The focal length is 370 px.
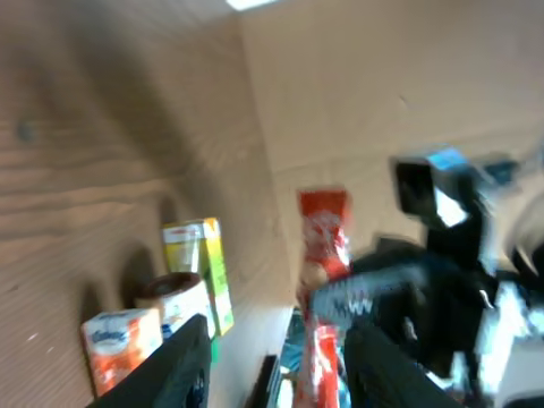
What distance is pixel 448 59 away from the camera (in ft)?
2.764

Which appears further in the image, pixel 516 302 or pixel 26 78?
pixel 26 78

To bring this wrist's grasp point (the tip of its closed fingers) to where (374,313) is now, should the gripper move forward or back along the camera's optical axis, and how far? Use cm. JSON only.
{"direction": "forward", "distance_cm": 12.6}

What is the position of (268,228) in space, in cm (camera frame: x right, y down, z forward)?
(-0.9, 5.8, 88.5)

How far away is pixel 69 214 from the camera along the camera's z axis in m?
0.294

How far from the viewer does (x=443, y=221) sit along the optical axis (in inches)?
8.82

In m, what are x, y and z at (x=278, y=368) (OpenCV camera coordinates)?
(0.013, 0.329, 0.732)

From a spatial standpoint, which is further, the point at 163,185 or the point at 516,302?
the point at 163,185

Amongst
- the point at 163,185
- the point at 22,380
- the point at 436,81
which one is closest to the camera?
the point at 22,380

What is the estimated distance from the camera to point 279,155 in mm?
984

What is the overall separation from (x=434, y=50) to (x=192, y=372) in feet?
3.099

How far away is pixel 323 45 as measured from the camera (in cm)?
89.4

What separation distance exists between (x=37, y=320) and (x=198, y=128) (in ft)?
1.254

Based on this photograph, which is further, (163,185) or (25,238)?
(163,185)

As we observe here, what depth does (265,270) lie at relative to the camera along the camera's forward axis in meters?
0.820

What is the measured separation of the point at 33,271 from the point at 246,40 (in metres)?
0.823

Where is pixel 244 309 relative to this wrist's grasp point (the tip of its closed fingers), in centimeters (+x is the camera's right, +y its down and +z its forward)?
(-4.8, 15.1, 54.8)

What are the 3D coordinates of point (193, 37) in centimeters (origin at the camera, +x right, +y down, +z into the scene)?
(-13.1, -27.6, 61.2)

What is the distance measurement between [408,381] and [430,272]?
15.7cm

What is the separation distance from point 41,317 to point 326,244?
0.203 metres

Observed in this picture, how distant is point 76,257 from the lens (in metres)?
0.293

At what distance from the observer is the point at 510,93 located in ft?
2.732

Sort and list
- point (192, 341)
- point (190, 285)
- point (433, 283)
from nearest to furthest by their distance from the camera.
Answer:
1. point (192, 341)
2. point (433, 283)
3. point (190, 285)

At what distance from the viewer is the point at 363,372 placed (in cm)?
7.6

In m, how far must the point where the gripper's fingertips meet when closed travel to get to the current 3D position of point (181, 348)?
0.028

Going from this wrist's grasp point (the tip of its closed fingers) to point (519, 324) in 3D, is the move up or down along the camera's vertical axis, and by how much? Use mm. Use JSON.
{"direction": "down", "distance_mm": 44}

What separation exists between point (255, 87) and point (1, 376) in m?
0.844
